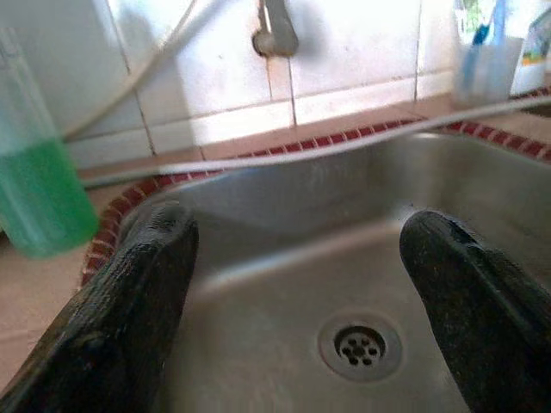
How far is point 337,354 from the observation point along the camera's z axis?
0.335 meters

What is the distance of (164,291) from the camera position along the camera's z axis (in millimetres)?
75

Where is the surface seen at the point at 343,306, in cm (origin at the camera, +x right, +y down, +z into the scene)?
(7.0, 11.1, 38.3)

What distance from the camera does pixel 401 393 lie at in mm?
298

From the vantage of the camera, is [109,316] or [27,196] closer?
[109,316]

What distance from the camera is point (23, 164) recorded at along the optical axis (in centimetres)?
22.2

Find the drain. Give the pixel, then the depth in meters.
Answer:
(361, 346), 0.342 meters

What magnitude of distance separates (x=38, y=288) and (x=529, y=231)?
0.420 meters

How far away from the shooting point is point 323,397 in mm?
301

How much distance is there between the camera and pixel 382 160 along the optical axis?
0.420m

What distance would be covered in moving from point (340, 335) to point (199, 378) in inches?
5.61

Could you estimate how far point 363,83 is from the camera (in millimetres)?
467

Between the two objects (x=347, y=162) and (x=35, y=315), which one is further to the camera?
(x=347, y=162)

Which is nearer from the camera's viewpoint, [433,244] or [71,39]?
[433,244]

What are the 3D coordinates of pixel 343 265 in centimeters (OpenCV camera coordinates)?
(7.8, 7.4, 43.5)

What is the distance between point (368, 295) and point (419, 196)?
147 mm

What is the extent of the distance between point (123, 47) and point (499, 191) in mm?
424

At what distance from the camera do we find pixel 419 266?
0.092 meters
